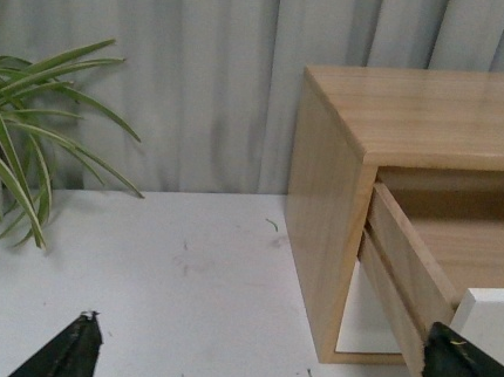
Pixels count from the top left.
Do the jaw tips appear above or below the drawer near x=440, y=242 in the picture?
Below.
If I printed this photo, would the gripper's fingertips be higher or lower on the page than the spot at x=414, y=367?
Higher.
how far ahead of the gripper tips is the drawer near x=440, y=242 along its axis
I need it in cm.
23.6 cm.
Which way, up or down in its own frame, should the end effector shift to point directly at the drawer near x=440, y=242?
Down.
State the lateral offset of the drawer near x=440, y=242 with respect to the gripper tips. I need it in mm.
Right 174 mm.
